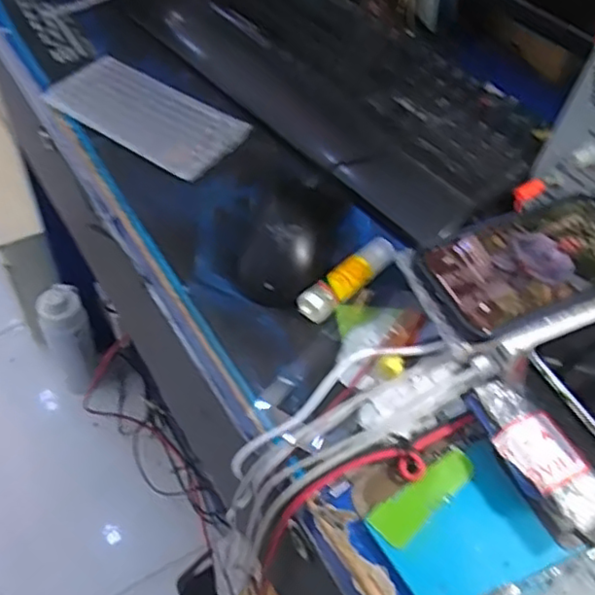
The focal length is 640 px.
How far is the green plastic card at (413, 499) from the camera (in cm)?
37.3
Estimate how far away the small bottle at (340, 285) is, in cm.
46.2
